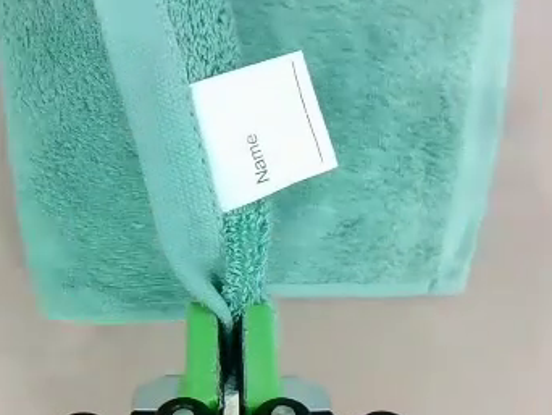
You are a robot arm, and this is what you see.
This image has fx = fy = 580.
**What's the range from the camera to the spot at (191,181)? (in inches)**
About 5.7 in.

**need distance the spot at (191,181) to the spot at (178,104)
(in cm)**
About 2.0 cm.

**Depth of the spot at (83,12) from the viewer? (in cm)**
About 16.8 cm.

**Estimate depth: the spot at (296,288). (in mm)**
About 243 mm.

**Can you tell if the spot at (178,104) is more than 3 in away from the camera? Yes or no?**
Yes.

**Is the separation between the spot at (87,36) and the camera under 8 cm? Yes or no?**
No.

